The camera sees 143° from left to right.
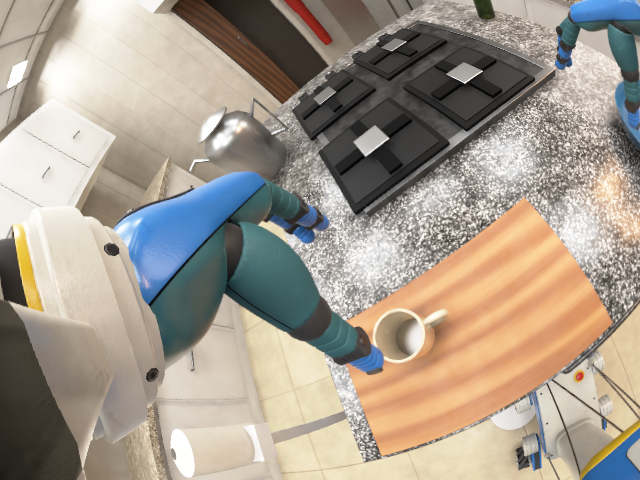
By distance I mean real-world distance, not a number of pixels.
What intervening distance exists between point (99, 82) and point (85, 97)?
0.860ft

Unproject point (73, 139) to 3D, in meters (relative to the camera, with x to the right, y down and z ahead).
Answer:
(-2.204, -0.899, 1.397)

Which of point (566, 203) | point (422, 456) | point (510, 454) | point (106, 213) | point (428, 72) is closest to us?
point (566, 203)

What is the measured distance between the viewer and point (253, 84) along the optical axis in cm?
244.2

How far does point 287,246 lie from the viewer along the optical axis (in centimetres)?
9.5

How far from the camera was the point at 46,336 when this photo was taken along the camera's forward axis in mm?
10

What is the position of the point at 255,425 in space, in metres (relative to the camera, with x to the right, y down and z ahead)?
(-0.158, 0.453, 0.497)

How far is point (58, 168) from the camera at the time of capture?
1185mm

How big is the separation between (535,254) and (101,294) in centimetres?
47.1

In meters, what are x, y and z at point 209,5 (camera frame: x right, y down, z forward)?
(-1.069, -2.269, 1.565)

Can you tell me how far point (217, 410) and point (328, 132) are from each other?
1706 millimetres

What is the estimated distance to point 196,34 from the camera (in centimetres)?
178.0

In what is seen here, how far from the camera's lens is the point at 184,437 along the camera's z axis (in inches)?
14.72

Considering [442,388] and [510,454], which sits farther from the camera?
[510,454]

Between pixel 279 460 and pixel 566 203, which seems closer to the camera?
pixel 566 203

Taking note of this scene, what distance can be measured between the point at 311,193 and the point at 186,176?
2.484 meters

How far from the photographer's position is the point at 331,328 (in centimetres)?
10.7

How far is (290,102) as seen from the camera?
39.61 inches

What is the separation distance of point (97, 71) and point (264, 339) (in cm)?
325.0

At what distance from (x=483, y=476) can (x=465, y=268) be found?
1.289 meters

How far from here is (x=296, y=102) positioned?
0.972 metres

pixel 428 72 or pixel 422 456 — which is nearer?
pixel 428 72

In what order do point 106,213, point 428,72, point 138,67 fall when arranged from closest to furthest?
point 428,72 → point 138,67 → point 106,213
